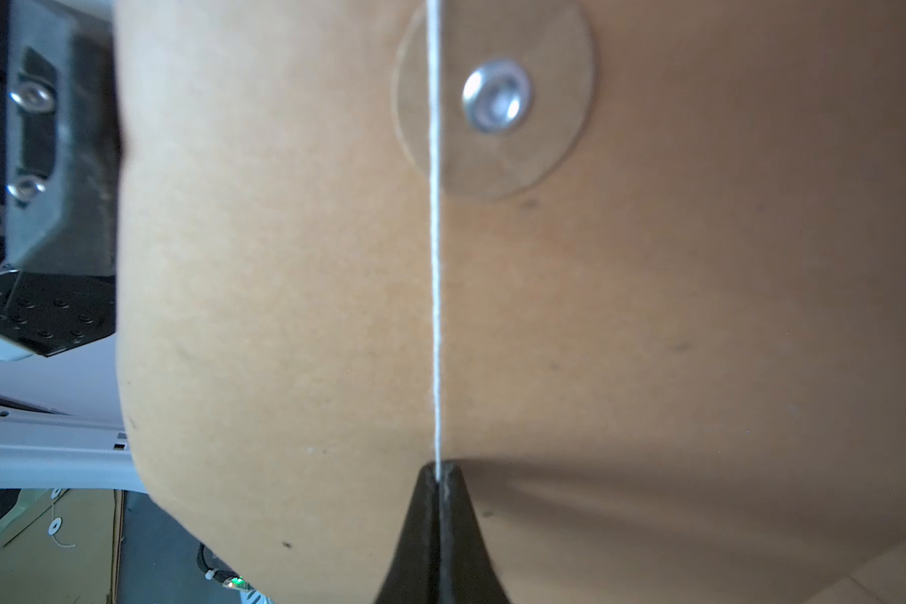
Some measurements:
From the hand camera's perspective, the metal rivet at [497, 91] is offset from the gripper centerline by 90 millimeters up.
